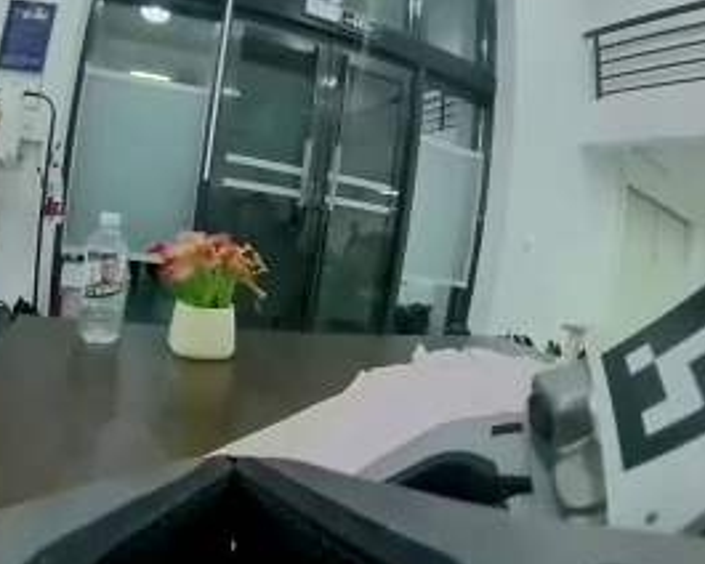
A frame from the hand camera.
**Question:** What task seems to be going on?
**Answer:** Possibly handling pale cloth on a table

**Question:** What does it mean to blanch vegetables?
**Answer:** Boil briefly, then chill in ice water

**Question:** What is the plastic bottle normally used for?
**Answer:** It is normally used for holding a drink such as water.

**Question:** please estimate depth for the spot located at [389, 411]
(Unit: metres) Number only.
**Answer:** 0.50

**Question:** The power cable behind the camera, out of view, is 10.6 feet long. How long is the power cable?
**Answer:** The power cable is 10.6 feet long.

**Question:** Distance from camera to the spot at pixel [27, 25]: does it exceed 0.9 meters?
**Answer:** Yes

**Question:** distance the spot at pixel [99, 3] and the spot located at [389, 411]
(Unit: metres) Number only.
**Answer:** 2.97

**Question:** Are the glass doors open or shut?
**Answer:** The glass doors are shut.

